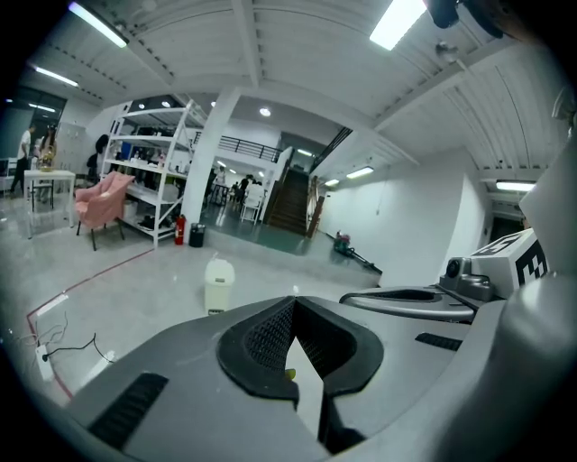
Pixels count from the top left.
**Where in the image can you see any bin? Don't guess: give NOT_FOUND if it isn't shown.**
218,285

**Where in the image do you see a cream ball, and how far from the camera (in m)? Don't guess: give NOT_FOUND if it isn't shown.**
NOT_FOUND

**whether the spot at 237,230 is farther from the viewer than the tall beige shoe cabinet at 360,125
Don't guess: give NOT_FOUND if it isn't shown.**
NOT_FOUND

